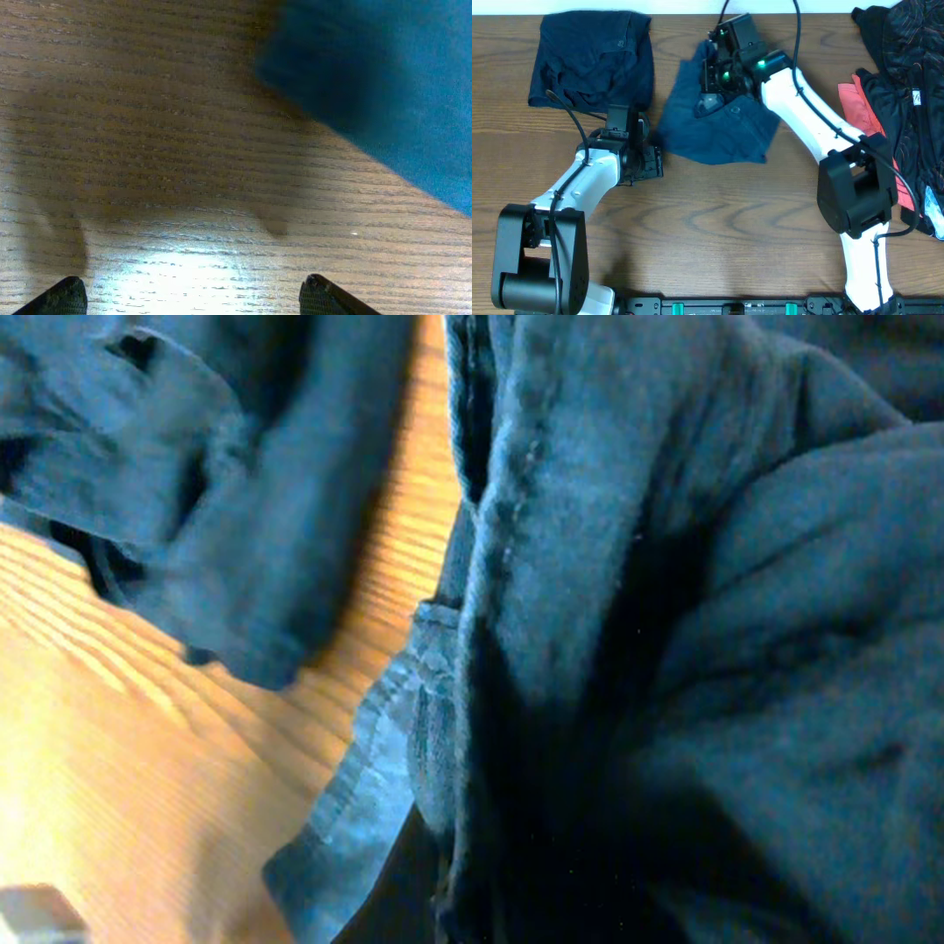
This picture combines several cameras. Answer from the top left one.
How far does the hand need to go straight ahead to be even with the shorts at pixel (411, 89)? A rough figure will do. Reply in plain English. Ignoring sideways offset, the shorts at pixel (411, 89) is ahead of the fingertips along the tool axis by 4 centimetres.
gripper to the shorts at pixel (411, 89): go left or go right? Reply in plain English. In this image, the shorts at pixel (411, 89) sits on the gripper's right.
